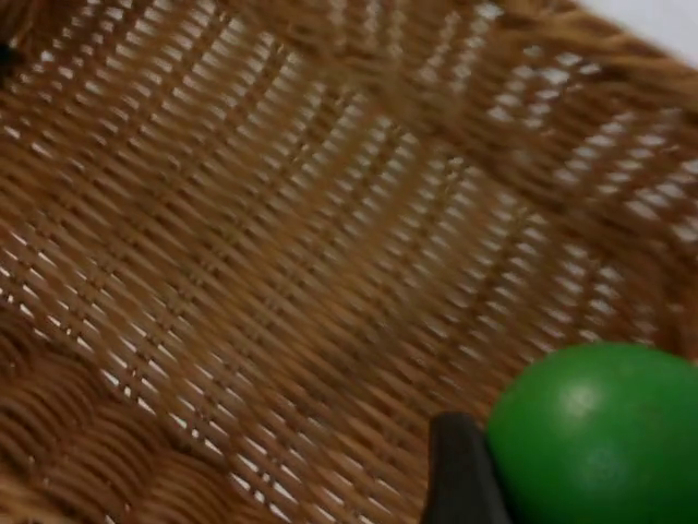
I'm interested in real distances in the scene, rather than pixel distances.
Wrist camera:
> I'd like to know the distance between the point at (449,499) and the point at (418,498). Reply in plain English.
About 168 millimetres apart.
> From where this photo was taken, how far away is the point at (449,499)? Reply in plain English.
The camera is 87 millimetres from the point at (449,499).
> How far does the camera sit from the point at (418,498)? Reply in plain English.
Approximately 247 millimetres.
